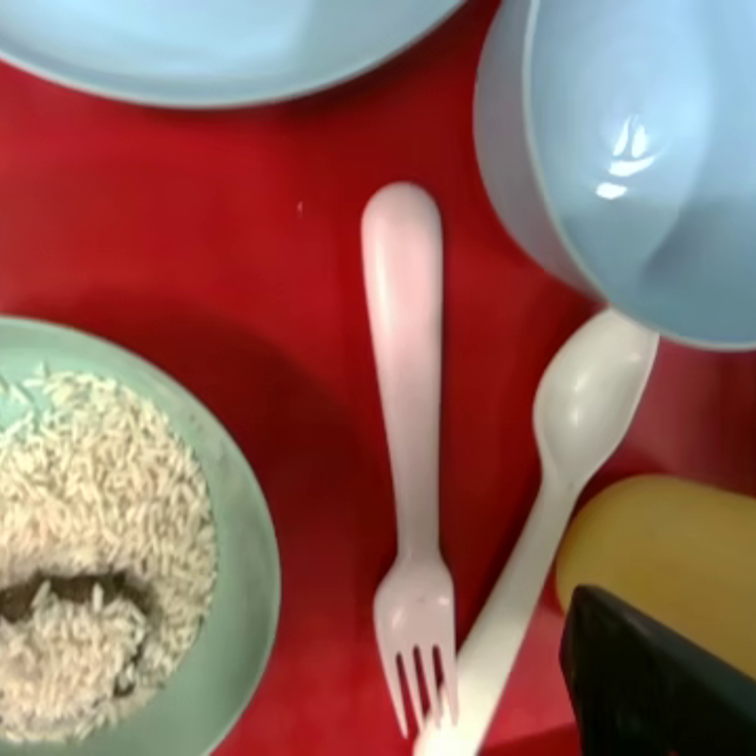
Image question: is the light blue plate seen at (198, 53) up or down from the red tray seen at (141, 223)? up
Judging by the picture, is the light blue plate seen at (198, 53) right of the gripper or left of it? left
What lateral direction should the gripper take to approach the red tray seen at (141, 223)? left
